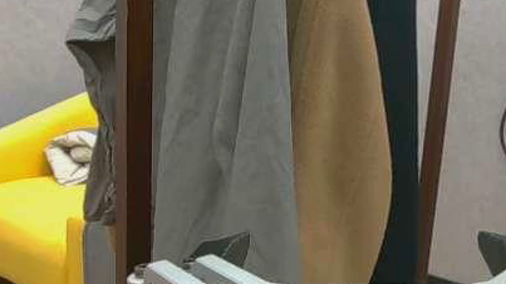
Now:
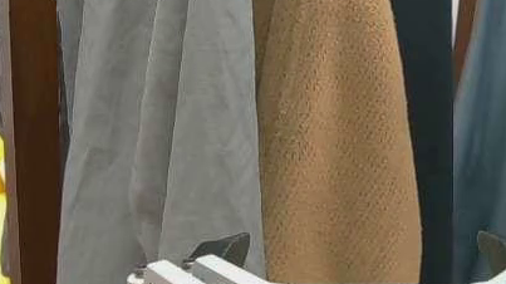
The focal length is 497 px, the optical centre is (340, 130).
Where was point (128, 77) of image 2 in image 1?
[208, 65]
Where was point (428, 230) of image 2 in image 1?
[400, 172]
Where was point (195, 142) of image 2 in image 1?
[255, 100]
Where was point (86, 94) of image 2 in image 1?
[179, 76]
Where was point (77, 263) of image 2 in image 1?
[171, 183]
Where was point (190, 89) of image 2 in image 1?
[253, 70]
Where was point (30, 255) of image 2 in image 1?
[132, 185]
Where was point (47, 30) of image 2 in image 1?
[147, 36]
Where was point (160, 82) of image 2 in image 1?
[235, 66]
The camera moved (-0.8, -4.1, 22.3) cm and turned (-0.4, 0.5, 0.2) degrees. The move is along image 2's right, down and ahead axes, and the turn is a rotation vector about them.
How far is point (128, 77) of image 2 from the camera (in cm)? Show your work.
Same point in image 1: (208, 65)
Lens distortion: small
Without the rotation = (208, 65) rotated by (0.4, -0.5, -0.2) degrees = (203, 62)
Shift in x = 203 - 128 = 75 px
Pixels from centre = 203 - 340 = -137 px
Depth = (focal length · move right - pixels from centre · move ahead) / shift = (497 · (-0.8) - (-137) · 22.3) / 75 = (-397.6 - (-3055.1)) / 75 = 2657.5 / 75 = 35.4 cm
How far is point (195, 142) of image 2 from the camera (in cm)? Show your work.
Same point in image 1: (255, 100)
Lens distortion: small
Without the rotation = (255, 100) rotated by (0.4, -0.5, -0.2) degrees = (250, 97)
Shift in x = 250 - 195 = 55 px
Pixels from centre = 250 - 340 = -90 px
Depth = (focal length · move right - pixels from centre · move ahead) / shift = (497 · (-0.8) - (-90) · 22.3) / 55 = (-397.6 - (-2007)) / 55 = 1609.4 / 55 = 29.3 cm
